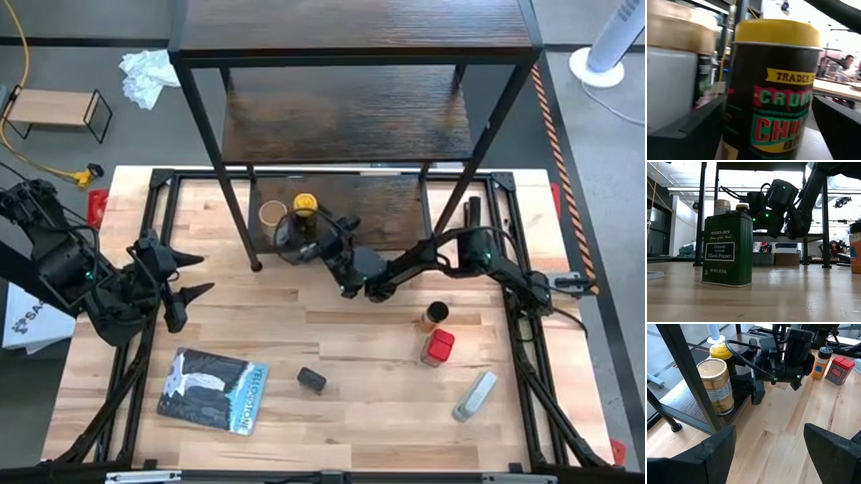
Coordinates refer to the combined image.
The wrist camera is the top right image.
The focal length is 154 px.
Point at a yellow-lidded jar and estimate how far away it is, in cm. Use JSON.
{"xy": [775, 85], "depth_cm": 7.3}
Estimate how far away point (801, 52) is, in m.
0.072
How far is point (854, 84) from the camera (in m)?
1.681
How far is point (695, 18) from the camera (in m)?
0.088
